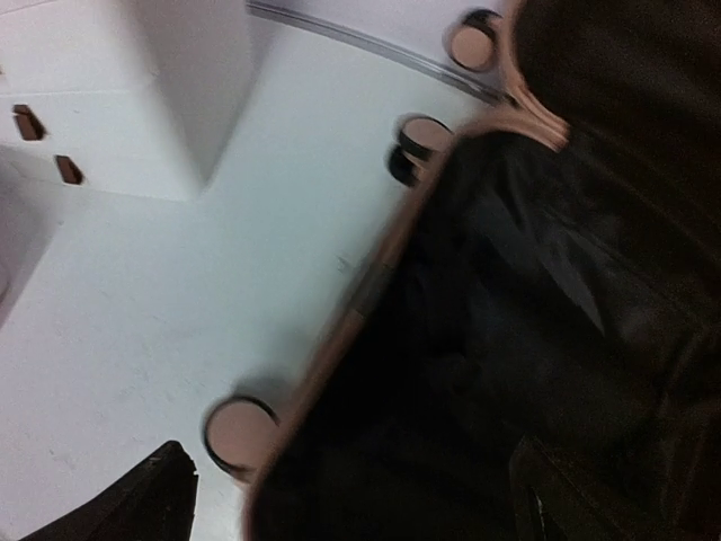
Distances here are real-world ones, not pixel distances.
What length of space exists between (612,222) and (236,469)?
35.6cm

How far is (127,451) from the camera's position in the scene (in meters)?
0.262

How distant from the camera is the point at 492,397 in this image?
29.4cm

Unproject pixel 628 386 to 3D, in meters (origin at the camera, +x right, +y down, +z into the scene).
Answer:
(0.266, 0.110, 0.297)

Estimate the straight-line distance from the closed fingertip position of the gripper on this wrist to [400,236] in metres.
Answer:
0.152

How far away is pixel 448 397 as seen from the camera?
291 millimetres

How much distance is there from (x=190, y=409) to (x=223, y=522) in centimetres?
9.7

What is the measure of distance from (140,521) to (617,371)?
0.386 metres

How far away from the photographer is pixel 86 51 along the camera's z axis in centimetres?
16.5

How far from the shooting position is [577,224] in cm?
30.4

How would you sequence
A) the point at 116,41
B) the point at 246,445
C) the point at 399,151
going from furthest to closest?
the point at 399,151, the point at 246,445, the point at 116,41

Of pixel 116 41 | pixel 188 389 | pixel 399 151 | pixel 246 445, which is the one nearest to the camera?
pixel 116 41

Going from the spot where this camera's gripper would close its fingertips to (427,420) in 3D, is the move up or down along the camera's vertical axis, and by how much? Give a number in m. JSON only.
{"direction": "down", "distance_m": 0.065}

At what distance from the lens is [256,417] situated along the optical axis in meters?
0.241

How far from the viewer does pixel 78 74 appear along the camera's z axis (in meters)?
0.183

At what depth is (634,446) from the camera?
10.82 inches

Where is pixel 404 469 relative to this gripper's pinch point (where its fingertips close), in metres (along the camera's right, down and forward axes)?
(0.039, 0.100, 0.174)

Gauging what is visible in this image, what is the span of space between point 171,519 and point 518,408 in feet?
0.946

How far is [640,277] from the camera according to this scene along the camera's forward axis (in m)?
0.300

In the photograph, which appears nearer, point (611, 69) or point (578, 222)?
point (611, 69)

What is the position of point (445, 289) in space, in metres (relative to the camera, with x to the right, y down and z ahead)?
(0.075, 0.014, 0.307)

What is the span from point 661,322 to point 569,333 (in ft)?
0.375

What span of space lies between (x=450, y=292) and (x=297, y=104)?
0.839 ft

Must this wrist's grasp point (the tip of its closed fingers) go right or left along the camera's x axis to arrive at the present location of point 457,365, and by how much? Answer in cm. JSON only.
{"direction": "right", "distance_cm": 8.4}

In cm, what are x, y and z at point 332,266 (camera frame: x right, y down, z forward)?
(-1.7, -0.5, 33.2)

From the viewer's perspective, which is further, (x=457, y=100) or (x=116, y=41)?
(x=457, y=100)
